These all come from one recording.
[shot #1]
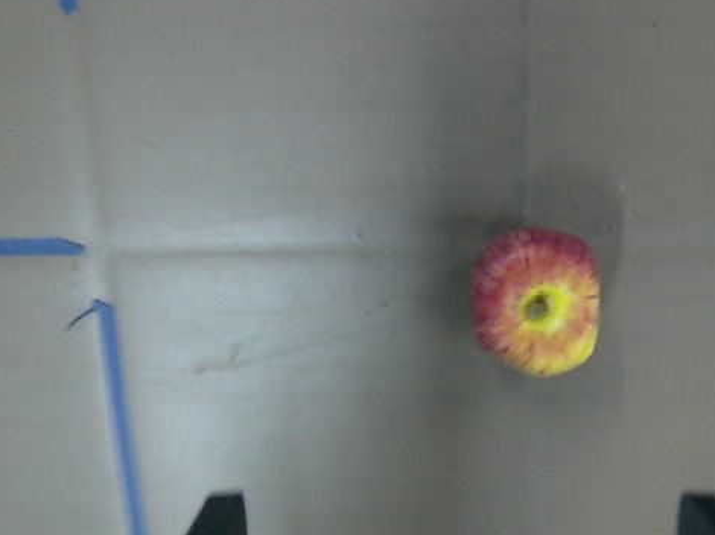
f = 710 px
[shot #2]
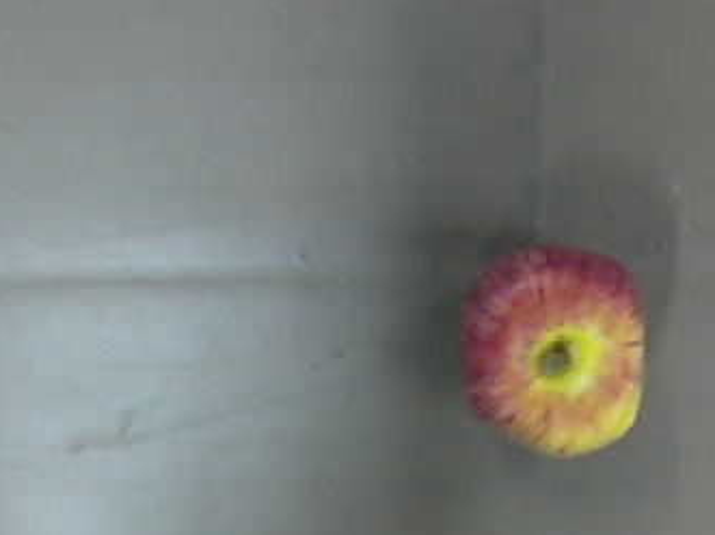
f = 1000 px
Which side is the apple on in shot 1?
right
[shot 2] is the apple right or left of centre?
right
